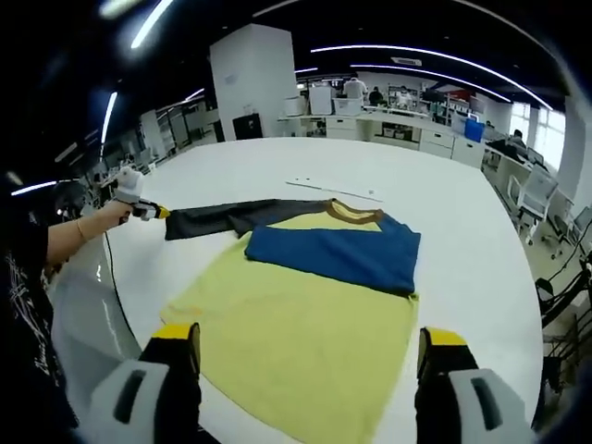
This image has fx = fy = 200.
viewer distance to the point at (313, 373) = 192 mm
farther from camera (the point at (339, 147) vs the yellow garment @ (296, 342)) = The point at (339, 147)
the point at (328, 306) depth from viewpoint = 263 mm
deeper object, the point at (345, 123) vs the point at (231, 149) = The point at (345, 123)
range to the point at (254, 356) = 212 mm
